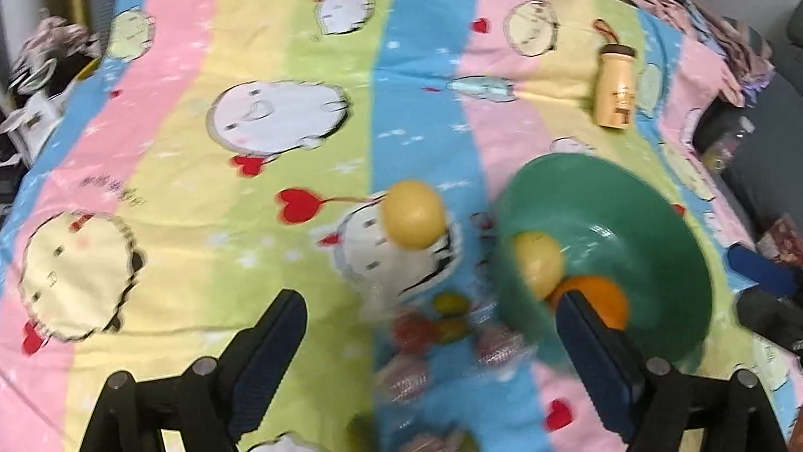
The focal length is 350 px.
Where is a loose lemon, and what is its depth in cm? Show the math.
Location: (412, 214)
Endpoints: (398, 182), (428, 247)
Size in the image = sqrt((428 - 398)**2 + (247 - 182)**2) = 72 px
Real size ~ 5.6 cm
Depth = focal length * real size / size in the image = 350 * 5.6 / 72 = 27.2 cm
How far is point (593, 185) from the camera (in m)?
0.321
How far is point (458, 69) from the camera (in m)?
0.493
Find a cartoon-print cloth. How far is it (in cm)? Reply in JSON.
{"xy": [321, 112], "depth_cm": 37.6}
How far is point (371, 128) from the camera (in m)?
0.380
